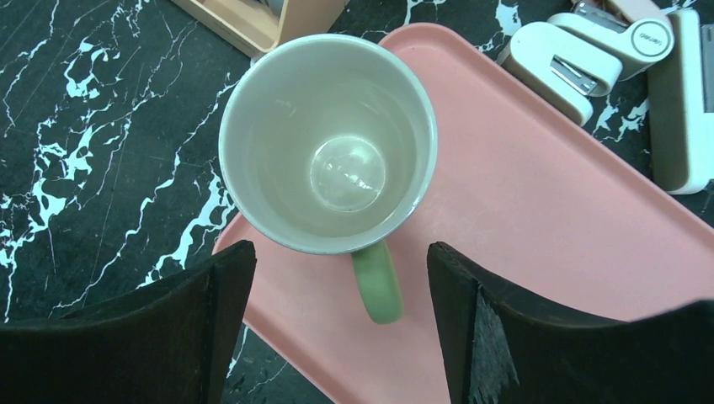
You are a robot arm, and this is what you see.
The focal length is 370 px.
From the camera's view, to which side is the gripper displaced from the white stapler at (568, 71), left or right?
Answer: Left
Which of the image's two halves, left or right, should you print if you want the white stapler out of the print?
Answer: Left
